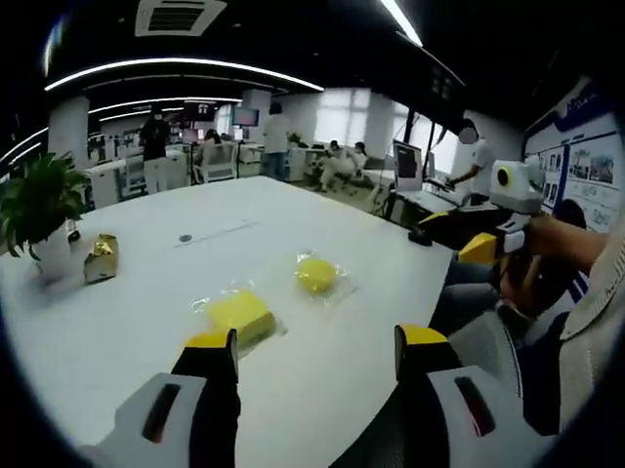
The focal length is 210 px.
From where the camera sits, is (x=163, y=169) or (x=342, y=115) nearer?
(x=163, y=169)

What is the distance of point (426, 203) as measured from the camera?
33.19 inches

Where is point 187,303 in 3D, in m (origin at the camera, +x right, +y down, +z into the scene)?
(-0.243, 0.131, 0.317)

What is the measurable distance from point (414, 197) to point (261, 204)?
68.6 cm

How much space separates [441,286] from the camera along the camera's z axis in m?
0.474

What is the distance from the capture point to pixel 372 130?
4521 millimetres

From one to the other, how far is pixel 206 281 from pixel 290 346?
227mm

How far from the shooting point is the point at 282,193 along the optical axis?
39.80 inches

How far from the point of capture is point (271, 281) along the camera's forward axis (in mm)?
423

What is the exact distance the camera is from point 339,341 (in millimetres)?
308

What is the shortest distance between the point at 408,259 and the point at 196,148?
3.327 m

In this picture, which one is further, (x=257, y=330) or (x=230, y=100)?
(x=230, y=100)

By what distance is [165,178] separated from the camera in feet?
7.336

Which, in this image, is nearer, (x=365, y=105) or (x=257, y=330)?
(x=257, y=330)

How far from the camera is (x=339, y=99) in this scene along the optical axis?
4.771 metres

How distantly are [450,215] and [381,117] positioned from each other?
5144mm

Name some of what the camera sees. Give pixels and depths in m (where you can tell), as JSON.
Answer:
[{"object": "potted plant", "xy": [38, 210]}, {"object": "square block", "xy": [238, 313], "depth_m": 0.283}, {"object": "white table", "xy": [145, 292], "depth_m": 0.303}, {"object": "round block", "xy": [316, 274], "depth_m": 0.406}, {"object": "small gold box", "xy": [102, 257]}]

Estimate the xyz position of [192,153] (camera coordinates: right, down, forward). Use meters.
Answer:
(-2.059, -1.339, 2.806)
